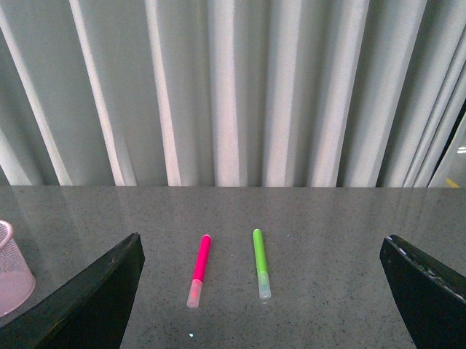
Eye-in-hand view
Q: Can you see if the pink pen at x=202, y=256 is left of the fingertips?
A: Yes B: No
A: A
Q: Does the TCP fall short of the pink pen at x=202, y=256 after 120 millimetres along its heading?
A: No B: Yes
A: B
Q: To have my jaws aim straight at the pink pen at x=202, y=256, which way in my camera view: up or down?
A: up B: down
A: B
